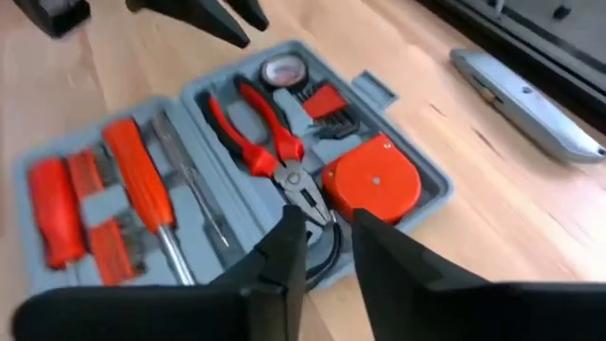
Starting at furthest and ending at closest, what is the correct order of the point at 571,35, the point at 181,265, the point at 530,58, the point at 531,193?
the point at 571,35
the point at 530,58
the point at 531,193
the point at 181,265

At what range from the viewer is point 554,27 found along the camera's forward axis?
5.435ft

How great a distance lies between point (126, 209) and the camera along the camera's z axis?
0.686 feet

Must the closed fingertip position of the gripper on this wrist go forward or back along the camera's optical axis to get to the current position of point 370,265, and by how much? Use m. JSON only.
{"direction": "back", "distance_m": 0.024}

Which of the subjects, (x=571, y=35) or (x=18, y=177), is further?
(x=571, y=35)

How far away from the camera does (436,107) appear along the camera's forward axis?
27.7 cm

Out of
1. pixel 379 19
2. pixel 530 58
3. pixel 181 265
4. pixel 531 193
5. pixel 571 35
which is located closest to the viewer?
pixel 181 265

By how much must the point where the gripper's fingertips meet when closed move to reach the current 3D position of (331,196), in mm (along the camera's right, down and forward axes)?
(9, -2, 99)

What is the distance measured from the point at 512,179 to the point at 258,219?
19.6cm

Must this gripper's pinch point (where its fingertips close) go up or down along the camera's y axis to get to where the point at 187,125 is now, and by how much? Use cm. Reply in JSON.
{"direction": "up", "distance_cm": 5.5}

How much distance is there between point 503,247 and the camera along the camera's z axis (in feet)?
0.679

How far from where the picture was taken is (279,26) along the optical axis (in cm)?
35.0

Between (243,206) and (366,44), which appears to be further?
(366,44)

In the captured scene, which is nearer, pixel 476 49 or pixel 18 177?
pixel 18 177

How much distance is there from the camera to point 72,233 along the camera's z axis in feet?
0.657

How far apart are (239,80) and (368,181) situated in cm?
15.0

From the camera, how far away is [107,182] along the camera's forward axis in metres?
0.223

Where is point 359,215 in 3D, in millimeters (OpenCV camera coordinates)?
(18, 14, 98)

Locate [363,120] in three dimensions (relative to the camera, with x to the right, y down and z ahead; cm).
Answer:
(4.8, -4.1, 24.9)

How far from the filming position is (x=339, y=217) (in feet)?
0.670

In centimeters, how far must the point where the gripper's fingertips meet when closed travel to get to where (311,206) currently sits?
9.5

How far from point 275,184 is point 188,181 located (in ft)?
0.202

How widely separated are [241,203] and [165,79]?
181 millimetres

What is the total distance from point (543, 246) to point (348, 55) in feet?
0.776

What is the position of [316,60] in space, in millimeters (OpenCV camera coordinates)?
(12, -103, 283)

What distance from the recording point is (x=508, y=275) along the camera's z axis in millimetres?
197

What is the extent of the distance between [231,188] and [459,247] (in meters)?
0.160
